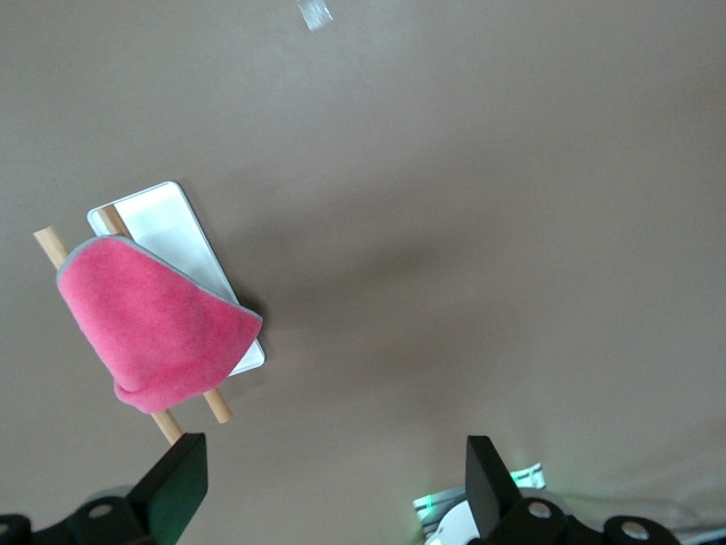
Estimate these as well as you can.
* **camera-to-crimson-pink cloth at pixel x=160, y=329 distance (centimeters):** 40
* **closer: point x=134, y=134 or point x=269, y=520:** point x=134, y=134
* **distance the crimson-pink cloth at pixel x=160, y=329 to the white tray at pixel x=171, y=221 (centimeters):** 14
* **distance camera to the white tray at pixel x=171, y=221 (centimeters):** 48
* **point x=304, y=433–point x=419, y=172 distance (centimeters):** 37
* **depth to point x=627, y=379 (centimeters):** 59
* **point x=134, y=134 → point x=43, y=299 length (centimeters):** 23
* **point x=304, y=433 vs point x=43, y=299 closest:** point x=43, y=299
